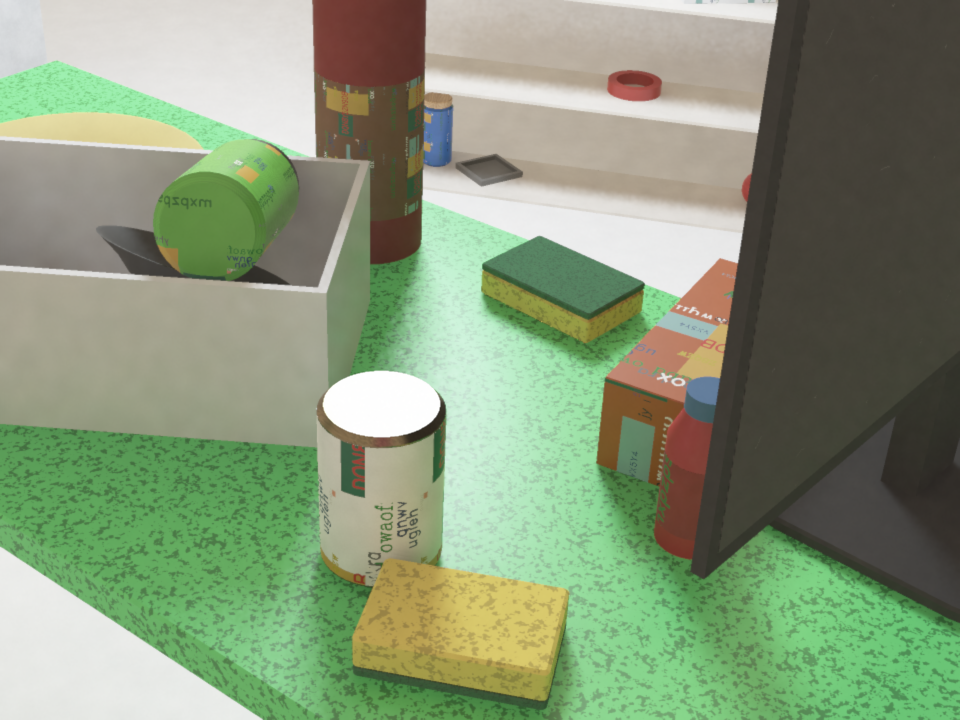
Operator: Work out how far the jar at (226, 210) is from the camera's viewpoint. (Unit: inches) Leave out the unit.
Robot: 36.1
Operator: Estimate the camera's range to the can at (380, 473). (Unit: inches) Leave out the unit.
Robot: 31.3
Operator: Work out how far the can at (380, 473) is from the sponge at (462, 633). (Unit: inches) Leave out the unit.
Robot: 3.9
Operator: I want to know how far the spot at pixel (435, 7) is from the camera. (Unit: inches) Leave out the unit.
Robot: 157.0
